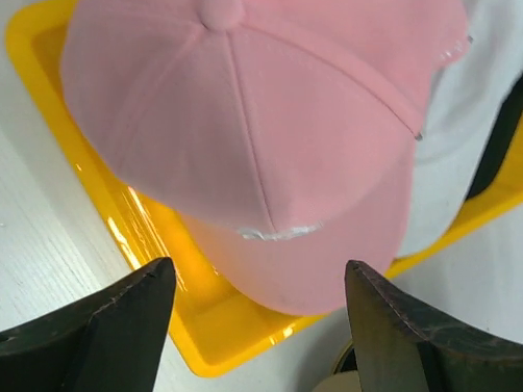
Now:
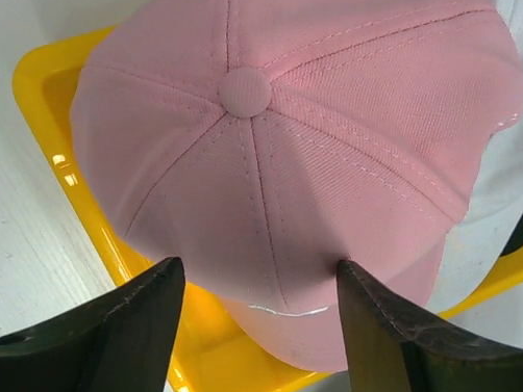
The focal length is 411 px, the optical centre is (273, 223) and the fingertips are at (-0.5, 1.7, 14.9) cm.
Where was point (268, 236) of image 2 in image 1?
[252, 150]
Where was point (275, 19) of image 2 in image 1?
out of view
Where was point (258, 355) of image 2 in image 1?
[250, 309]
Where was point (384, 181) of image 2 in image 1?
[349, 91]
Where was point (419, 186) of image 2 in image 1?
[380, 96]
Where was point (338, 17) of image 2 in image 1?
out of view
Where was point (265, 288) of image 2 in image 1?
[252, 210]
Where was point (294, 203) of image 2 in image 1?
[272, 116]
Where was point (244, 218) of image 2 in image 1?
[228, 133]
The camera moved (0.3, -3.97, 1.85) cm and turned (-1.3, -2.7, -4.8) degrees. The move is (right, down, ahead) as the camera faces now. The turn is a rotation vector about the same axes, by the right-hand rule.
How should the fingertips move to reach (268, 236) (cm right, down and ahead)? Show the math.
In image 1: (252, 150)
Lens distortion: small
With the camera's turn undone = (252, 150) rotated by (1.3, 2.7, 4.8) degrees = (278, 140)
Parallax in y = 140 − 236 = -96 px
Pixels from centre = 140 − 223 = -83 px
Depth = (focal length × move down − pixels from centre × move ahead) / parallax = (411 × (-3.97) − (-83) × 1.85) / (-96) = (-1631.67 − (-153.55)) / (-96) = -1478.12 / (-96) = 15.4 cm
Right of the camera = (x − centre x) × depth / focal length = (268 − 273) × 15.4 / 411 = -0.2 cm
Down from the camera = (y − centre y) × depth / focal length = (236 − 223) × 15.4 / 411 = 0.5 cm
Offset = (right, down, depth) − fingertips = (-0.2, 0.5, 15.4) − (-0.5, 1.7, 14.9) = (0.3, -1.2, 0.5) cm
Between the fingers? maybe
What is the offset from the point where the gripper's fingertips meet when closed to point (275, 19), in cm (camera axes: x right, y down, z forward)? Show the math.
In image 1: out of view, so can't triangulate
Depth ≈ 13.2 cm
Right of the camera = (x − centre x) × depth / focal length = (275 − 273) × 13.2 / 411 = 0.1 cm
Down from the camera = (y − centre y) × depth / focal length = (19 − 223) × 13.2 / 411 = -6.6 cm
Offset = (right, down, depth) − fingertips = (0.1, -6.6, 13.2) − (-0.5, 1.7, 14.9) = (0.6, -8.3, -1.7) cm
Between the fingers? no
